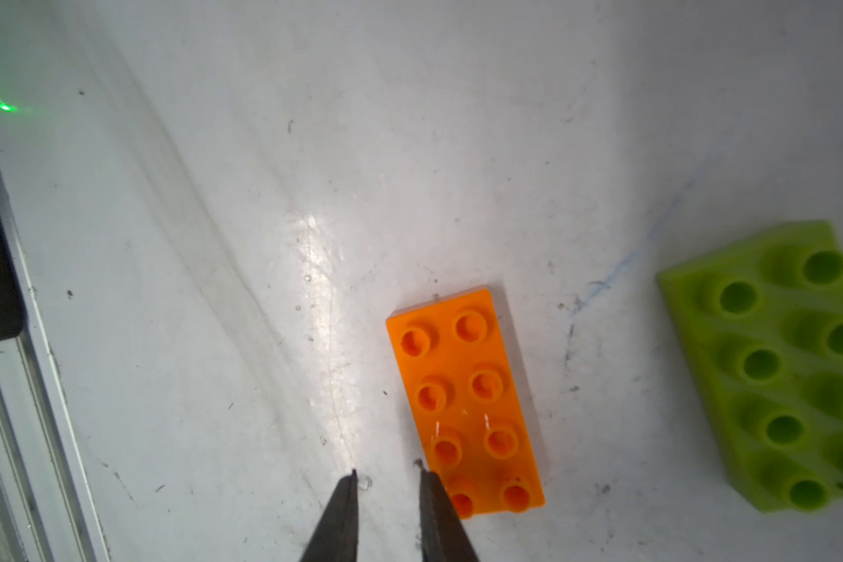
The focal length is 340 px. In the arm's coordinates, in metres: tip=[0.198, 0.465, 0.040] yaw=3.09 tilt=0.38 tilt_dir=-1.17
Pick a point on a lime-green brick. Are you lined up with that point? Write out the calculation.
Lime-green brick: pixel (776, 338)
Going straight down, the gripper lands at: (404, 449)
Gap right in the image ≈ 0.092 m
Gap up in the image ≈ 0.045 m
Image right, in the arm's axes = (cos(yaw), sin(yaw)) = (cos(3.09), sin(3.09)) = (-0.999, 0.052)
Image up, in the arm's axes = (-sin(yaw), cos(yaw)) = (-0.052, -0.999)
Move = gap right × image right + gap up × image up = 0.092 × (-0.999, 0.052) + 0.045 × (-0.052, -0.999) = (-0.094, -0.040) m
Goal = tip + move = (0.198, 0.465) + (-0.094, -0.040) = (0.104, 0.425) m
Distance to move = √((-0.094)² + (-0.040)²) = 0.102 m
Lined up (within 0.02 m)? 0.102 ≥ 0.02, so no
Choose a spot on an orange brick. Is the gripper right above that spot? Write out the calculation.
Orange brick: pixel (447, 338)
Going straight down, the gripper lands at: (404, 449)
Gap right in the image ≈ 0.014 m
Gap up in the image ≈ 0.040 m
Image right, in the arm's axes = (cos(yaw), sin(yaw)) = (cos(3.09), sin(3.09)) = (-0.999, 0.052)
Image up, in the arm's axes = (-sin(yaw), cos(yaw)) = (-0.052, -0.999)
Move = gap right × image right + gap up × image up = 0.014 × (-0.999, 0.052) + 0.040 × (-0.052, -0.999) = (-0.016, -0.039) m
Goal = tip + move = (0.198, 0.465) + (-0.016, -0.039) = (0.182, 0.426) m
Distance to move = √((-0.016)² + (-0.039)²) = 0.042 m
Lined up (within 0.02 m)? 0.042 ≥ 0.02, so no
